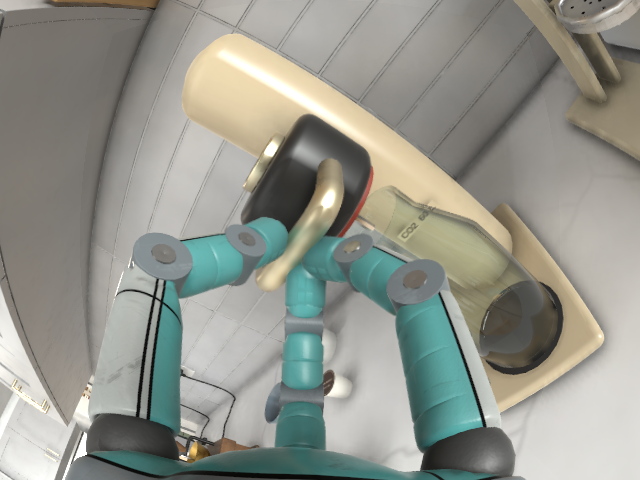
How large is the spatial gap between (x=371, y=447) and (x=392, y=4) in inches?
26.02

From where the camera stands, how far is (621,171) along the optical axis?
0.221 m

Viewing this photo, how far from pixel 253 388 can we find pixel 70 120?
0.897 meters

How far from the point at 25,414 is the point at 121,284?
377.6 cm

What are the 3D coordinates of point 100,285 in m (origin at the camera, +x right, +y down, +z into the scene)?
(-0.649, 0.134, 0.736)

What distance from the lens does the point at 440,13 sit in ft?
1.175

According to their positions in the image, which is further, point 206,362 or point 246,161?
point 206,362

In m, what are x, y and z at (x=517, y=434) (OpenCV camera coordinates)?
(0.194, 0.191, 0.213)

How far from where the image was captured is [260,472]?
24 mm

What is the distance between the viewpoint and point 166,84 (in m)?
0.436

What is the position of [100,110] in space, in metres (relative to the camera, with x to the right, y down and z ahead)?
(-0.383, -0.226, 0.403)

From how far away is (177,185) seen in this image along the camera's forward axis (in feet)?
1.806

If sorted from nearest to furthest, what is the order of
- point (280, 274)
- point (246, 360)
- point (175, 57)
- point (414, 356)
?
point (414, 356) < point (280, 274) < point (175, 57) < point (246, 360)

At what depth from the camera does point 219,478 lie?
0.074ft

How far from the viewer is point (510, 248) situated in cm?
31.6

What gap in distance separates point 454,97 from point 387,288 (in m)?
0.479

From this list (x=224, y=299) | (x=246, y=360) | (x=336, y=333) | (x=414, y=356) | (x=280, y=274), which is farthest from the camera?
(x=246, y=360)

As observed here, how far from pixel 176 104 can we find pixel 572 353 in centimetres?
64.1

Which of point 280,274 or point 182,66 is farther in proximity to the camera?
point 182,66

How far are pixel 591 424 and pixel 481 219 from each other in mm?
239

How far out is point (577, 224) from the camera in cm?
26.3

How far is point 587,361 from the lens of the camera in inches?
7.46

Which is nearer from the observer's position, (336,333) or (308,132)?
(308,132)
